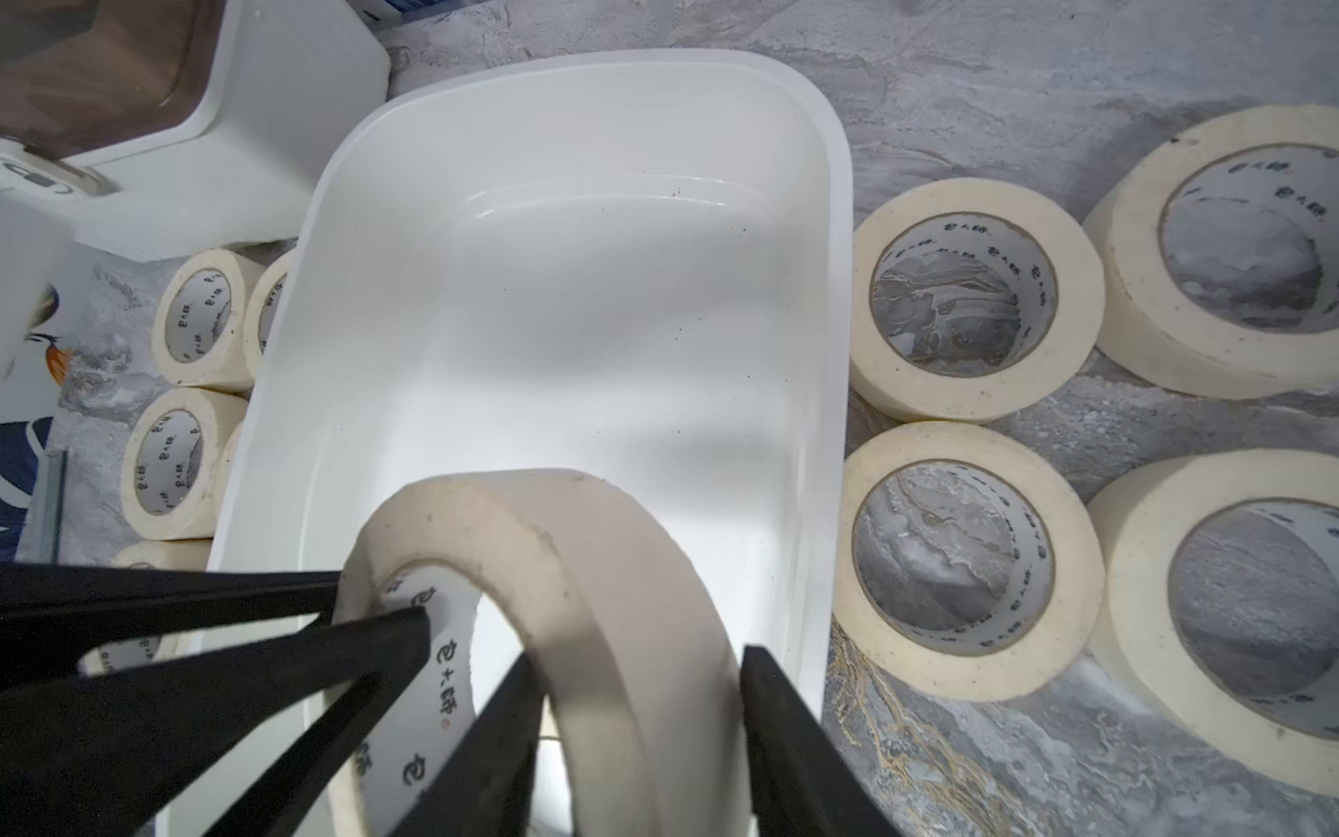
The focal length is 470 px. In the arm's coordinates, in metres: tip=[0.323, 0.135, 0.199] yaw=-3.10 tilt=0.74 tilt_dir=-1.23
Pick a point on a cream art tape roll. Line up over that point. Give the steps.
Cream art tape roll: pixel (579, 550)
Where the gripper would land: (651, 676)
Gap right in the picture ≈ -0.006 m
Gap up in the picture ≈ 0.024 m
Picture right, in the arm's axes = (cos(yaw), sin(yaw)) = (cos(-3.10), sin(-3.10)) = (-0.999, -0.042)
Picture up, in the arm's axes = (-sin(yaw), cos(yaw)) = (0.042, -0.999)
Move = gap right * picture right + gap up * picture up = -0.006 * (-0.999, -0.042) + 0.024 * (0.042, -0.999) = (0.007, -0.024) m
New position = tip + move = (0.323, 0.135) + (0.007, -0.024) = (0.330, 0.111) m
Length of the move = sqrt(0.007^2 + (-0.024)^2) = 0.025 m
Lined up to begin with (within 0.02 m)? 0.025 >= 0.02, so no
